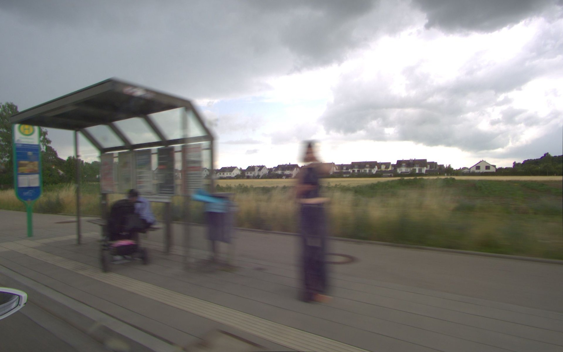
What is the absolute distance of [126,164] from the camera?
6.19 meters

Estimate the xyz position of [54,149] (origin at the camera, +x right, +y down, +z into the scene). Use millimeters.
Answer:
(-58440, -7934, 74182)

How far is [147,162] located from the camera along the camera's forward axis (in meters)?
5.75

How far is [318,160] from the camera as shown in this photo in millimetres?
3367

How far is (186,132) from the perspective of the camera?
440 centimetres

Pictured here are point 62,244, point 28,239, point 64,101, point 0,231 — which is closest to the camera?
point 64,101

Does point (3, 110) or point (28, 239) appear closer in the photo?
point (28, 239)

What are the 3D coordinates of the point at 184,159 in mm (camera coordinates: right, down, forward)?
(-1725, -381, 5124)

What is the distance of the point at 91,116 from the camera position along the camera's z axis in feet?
17.8

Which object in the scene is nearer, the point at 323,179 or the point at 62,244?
the point at 323,179

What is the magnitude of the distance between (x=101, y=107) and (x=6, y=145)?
75844 mm

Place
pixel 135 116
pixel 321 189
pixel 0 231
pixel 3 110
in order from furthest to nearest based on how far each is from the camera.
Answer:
pixel 3 110 > pixel 0 231 > pixel 135 116 > pixel 321 189

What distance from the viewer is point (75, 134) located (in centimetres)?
631

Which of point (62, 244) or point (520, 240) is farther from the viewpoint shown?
point (62, 244)

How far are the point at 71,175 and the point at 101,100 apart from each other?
78082mm

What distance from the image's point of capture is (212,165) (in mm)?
4806

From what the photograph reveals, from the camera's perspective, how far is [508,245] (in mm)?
5283

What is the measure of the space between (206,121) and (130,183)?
2.65 meters

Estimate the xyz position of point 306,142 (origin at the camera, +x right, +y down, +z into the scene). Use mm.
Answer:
(283, -424, 3278)

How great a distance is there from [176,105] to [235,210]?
1700 mm

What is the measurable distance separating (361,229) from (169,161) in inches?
171

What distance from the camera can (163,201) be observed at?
5.49 metres

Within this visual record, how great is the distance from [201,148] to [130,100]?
4.06 feet
